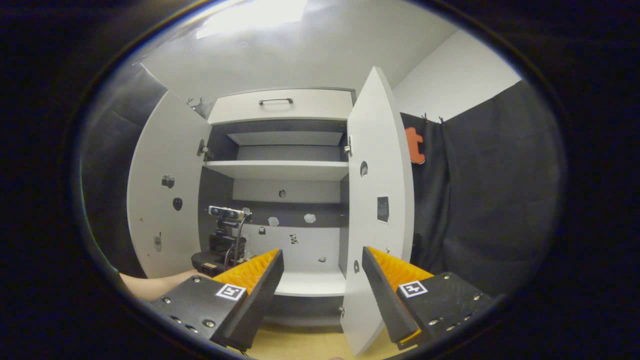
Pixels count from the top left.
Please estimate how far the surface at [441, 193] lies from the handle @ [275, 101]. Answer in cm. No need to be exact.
107 cm

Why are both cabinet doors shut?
They aren't; both are open.

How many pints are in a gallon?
There are 8 pints in a gallon.

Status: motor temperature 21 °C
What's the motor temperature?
21 °C

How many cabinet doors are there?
There are two cabinet doors.

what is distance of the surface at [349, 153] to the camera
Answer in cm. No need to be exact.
About 43 cm from the camera.

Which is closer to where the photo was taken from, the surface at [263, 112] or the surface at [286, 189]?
The surface at [263, 112] is nearer the lens.

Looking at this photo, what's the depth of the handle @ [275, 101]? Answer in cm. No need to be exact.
Maybe 45 cm.

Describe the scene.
A pale cabinet stands with its doors open, showing shelves inside and a drawer at the top. Two gripper fingers with orange inner parts reach in from the bottom of the view. Dark cloth hangs to the side, and part of a person's arm shows at the lower left.

